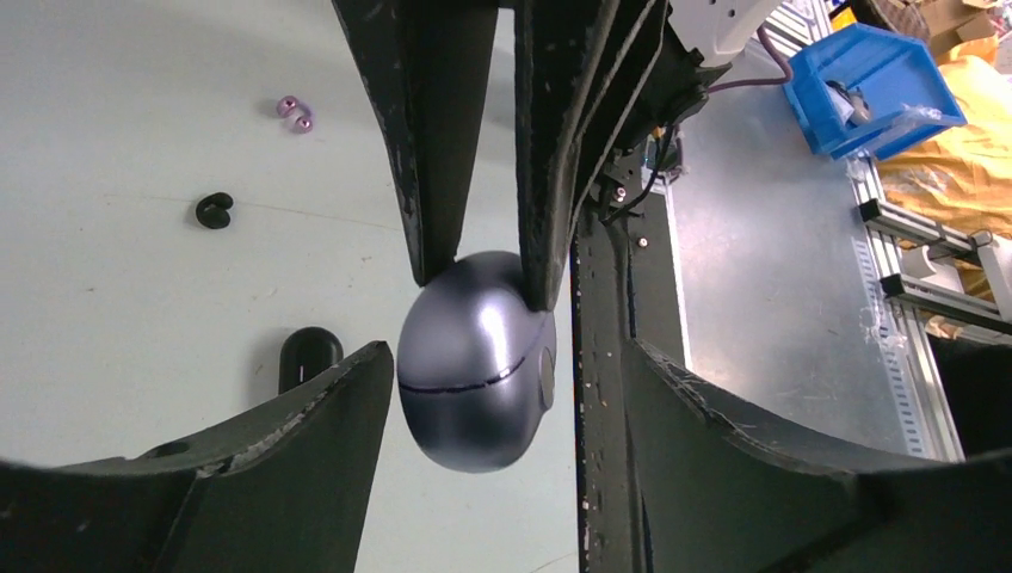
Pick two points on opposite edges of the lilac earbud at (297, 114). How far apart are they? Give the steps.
True span ≈ 3.4 cm
Edge pixels: (281, 99), (312, 128)
Apparent span = √((312 − 281)² + (128 − 99)²) = 42 px
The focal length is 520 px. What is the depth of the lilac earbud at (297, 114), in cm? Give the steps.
Distance = focal length × true span ÷ apparent span = 520 × 3.4 ÷ 42 = 42.1 cm
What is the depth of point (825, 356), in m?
0.60
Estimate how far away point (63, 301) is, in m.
0.30
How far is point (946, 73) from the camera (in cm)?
115.5
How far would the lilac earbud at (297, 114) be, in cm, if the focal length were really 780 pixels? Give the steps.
Distance = focal length × true span ÷ apparent span = 780 × 3.4 ÷ 42 = 63.1 cm
